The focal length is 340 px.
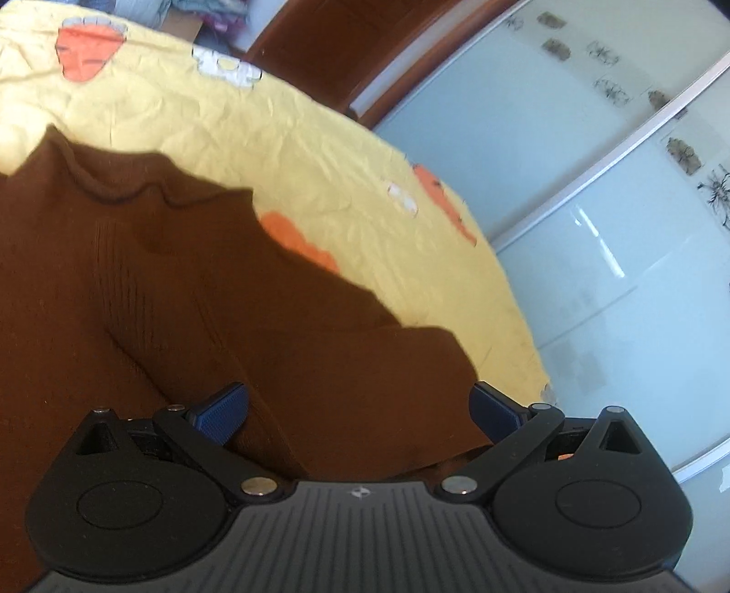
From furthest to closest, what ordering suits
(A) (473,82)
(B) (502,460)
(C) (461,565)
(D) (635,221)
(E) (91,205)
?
(A) (473,82) > (D) (635,221) > (E) (91,205) > (B) (502,460) > (C) (461,565)

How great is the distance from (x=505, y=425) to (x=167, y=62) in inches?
16.72

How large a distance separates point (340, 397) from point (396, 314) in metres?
0.115

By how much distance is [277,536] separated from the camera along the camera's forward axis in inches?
1.88

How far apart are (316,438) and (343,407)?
0.096 feet

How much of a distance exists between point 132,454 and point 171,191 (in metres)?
0.174

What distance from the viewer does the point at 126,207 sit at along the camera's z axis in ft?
0.511

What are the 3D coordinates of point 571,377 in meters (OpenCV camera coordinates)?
(0.496, 0.171, 0.687)

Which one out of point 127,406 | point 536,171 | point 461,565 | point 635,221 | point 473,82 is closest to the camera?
point 461,565

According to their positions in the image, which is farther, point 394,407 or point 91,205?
point 394,407

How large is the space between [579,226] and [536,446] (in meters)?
0.833

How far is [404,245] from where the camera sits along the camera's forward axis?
0.375m

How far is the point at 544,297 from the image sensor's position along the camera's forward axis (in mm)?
762

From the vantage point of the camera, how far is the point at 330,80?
195.0cm

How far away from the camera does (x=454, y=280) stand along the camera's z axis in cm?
42.1

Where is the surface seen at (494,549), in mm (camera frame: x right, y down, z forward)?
(22, 41, 43)

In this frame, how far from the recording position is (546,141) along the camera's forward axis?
77.5cm

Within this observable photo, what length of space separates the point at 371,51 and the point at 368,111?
1059 millimetres

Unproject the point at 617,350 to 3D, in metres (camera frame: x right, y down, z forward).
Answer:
(0.587, 0.105, 0.621)

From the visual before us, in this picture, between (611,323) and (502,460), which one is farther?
(611,323)

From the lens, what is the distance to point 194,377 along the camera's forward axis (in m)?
0.131

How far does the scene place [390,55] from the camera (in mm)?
1905
